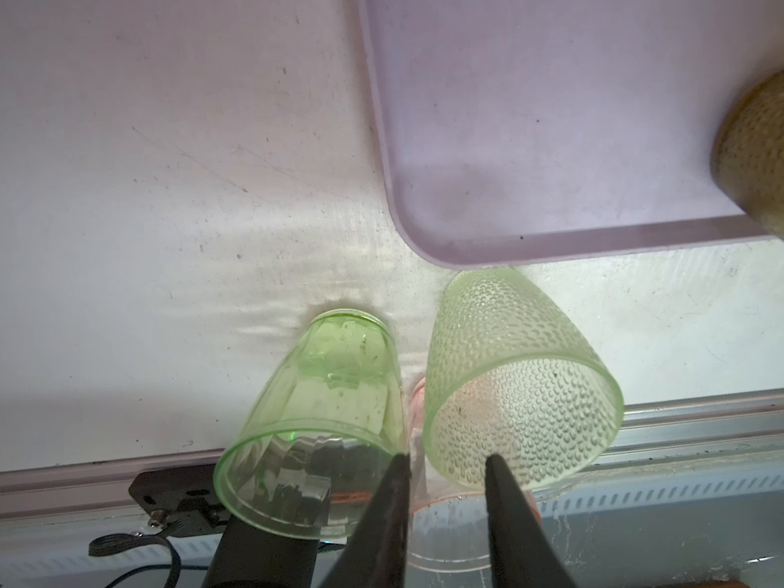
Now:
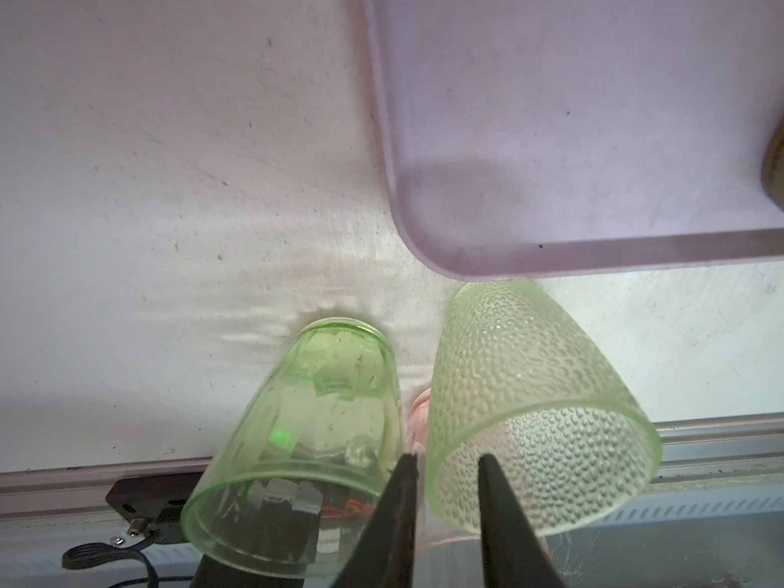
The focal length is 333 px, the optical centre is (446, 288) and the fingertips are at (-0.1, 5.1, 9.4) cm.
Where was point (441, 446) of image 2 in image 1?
[435, 399]
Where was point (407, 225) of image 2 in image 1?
[403, 221]
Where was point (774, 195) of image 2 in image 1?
[722, 185]
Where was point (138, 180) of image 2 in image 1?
[170, 190]
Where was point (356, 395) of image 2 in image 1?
[361, 377]
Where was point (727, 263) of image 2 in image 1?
[687, 247]
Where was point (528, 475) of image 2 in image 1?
[516, 441]
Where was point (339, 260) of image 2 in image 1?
[344, 256]
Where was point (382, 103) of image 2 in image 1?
[379, 117]
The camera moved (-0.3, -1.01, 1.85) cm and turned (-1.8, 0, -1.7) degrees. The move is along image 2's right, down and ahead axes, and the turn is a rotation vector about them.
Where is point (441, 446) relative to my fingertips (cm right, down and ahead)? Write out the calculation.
Match in image 1: (435, 399)
Lens distortion: small
With the camera's turn undone = (435, 399) rotated by (1.8, 0, 1.7) degrees = (432, 387)
Disparity in y = 387 - 446 = -59 px
Pixels from centre = 387 - 288 = 99 px
Depth = (focal length · move down - pixels from centre · move ahead) / disparity = (333 · (-1.01) - 99 · 1.85) / (-59) = (-336.33 - 183.15) / (-59) = -519.48 / (-59) = 8.8 cm
Right of the camera ≈ -0.1 cm
Down from the camera ≈ 3.9 cm
From the fingertips = (right, down, depth) - fingertips = (-0.1, 3.9, 8.8) - (-0.1, 5.1, 9.4) = (0.0, -1.2, -0.6) cm
Between the fingers? maybe
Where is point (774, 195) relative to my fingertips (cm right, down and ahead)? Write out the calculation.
Match in image 1: (722, 185)
Lens distortion: small
With the camera's turn undone = (722, 185) rotated by (1.8, 0, 1.7) degrees = (728, 182)
Disparity in x = 728 - 774 = -46 px
Pixels from centre = 728 - 446 = 282 px
Depth = (focal length · move right - pixels from centre · move ahead) / disparity = (333 · (-0.3) - 282 · 1.85) / (-46) = (-99.9 - 521.7) / (-46) = -621.6 / (-46) = 13.5 cm
Right of the camera ≈ 13.4 cm
Down from the camera ≈ -3.5 cm
From the fingertips = (right, down, depth) - fingertips = (13.4, -3.5, 13.5) - (-0.1, 5.1, 9.4) = (13.5, -8.6, 4.1) cm
Between the fingers? no
